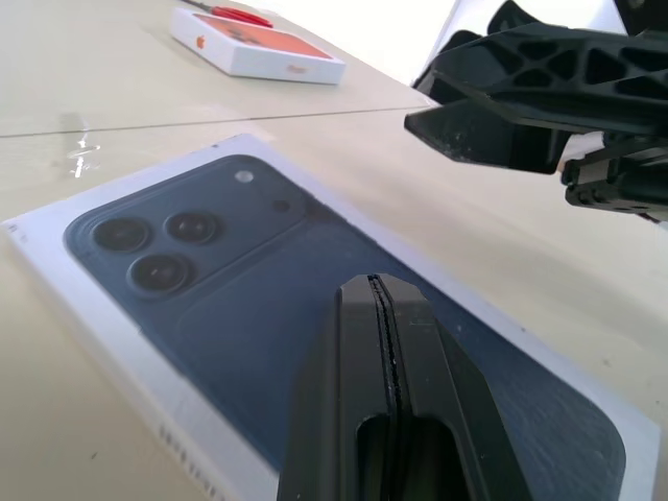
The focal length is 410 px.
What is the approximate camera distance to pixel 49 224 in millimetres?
137

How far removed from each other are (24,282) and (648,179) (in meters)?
0.201

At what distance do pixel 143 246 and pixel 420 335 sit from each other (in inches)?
3.89

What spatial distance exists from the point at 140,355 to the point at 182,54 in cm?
35.3

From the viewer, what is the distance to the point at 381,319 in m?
0.073

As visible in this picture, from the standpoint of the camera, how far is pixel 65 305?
118mm

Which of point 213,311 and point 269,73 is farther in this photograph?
point 269,73

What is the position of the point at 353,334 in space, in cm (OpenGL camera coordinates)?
(0.3, -1.3, -6.9)

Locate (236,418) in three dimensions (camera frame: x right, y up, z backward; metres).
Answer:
(-0.024, -0.039, -0.099)

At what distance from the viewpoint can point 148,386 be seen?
10.2cm

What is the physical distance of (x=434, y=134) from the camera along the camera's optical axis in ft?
0.489

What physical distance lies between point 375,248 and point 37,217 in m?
0.120

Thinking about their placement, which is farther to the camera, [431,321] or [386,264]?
[386,264]

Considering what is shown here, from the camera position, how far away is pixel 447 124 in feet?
0.483

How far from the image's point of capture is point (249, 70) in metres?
0.391

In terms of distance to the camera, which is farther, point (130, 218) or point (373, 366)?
point (130, 218)

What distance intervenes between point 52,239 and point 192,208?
45 mm

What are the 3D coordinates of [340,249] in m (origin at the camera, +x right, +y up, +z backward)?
(0.002, 0.002, -0.150)

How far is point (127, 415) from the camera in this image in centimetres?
10.3

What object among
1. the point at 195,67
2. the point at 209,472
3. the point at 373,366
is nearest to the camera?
the point at 373,366

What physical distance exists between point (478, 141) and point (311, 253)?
2.93 inches

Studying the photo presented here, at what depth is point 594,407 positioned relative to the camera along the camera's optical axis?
13.0 cm

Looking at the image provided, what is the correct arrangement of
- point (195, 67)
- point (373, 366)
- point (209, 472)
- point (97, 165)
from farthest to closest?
point (195, 67) > point (97, 165) > point (209, 472) > point (373, 366)
